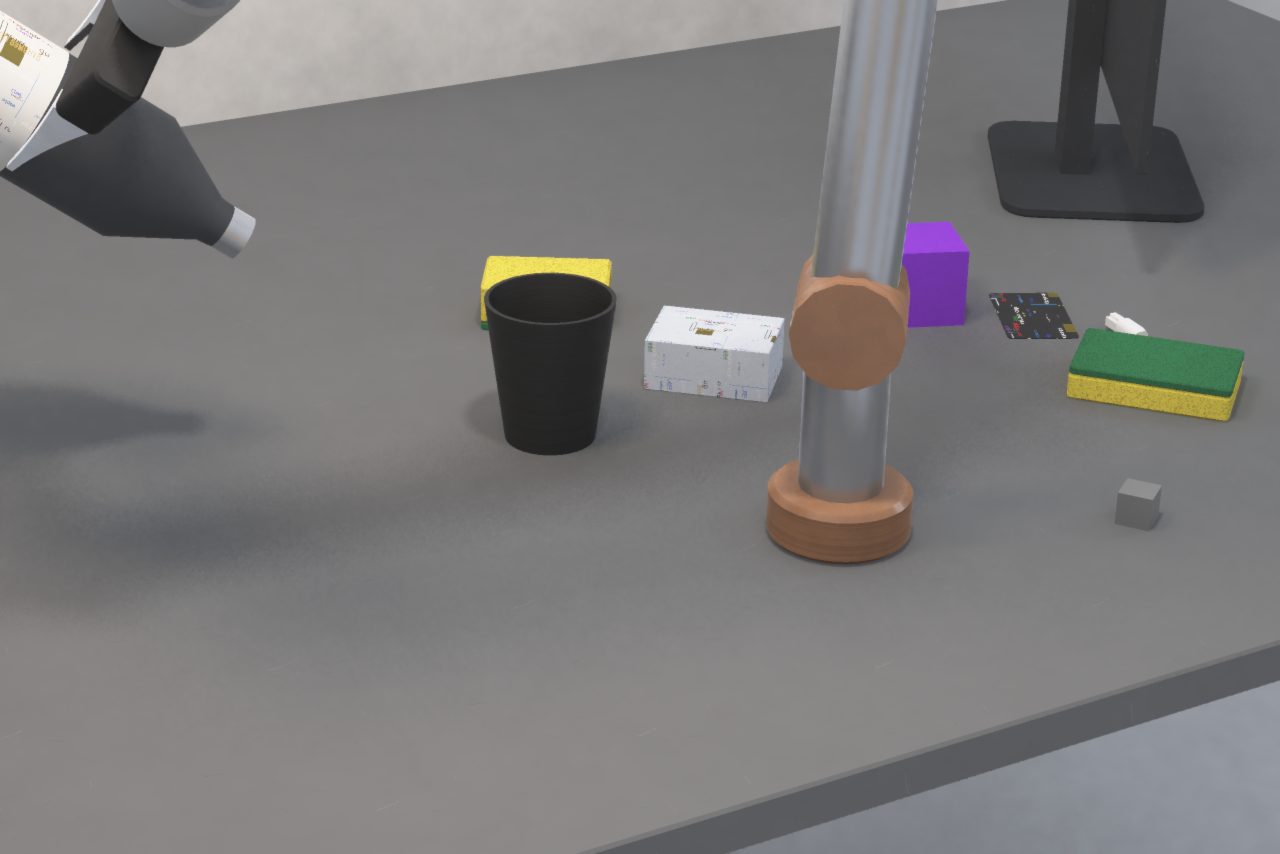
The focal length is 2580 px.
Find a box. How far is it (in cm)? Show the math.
Location: (714, 353)
Endpoints: (645, 346), (782, 361)
Apparent size = sqrt((782 - 645)**2 + (361 - 346)**2) = 138 px
Physical size ~ 10.0 cm
Distance = focal length * physical size / apparent size = 2580 * 10.0 / 138 = 187.0 cm
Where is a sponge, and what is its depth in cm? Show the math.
Location: (1156, 374)
Endpoints: (1072, 361), (1238, 386)
Apparent size = sqrt((1238 - 1072)**2 + (386 - 361)**2) = 168 px
Physical size ~ 11.7 cm
Distance = focal length * physical size / apparent size = 2580 * 11.7 / 168 = 179.7 cm
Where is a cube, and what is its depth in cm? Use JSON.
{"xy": [1138, 504], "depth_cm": 165.3}
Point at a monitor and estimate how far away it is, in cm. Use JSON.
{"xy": [1101, 160], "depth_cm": 225.2}
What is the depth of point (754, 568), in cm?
160.5
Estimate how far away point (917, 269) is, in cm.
192.3
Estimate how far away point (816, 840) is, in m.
2.601
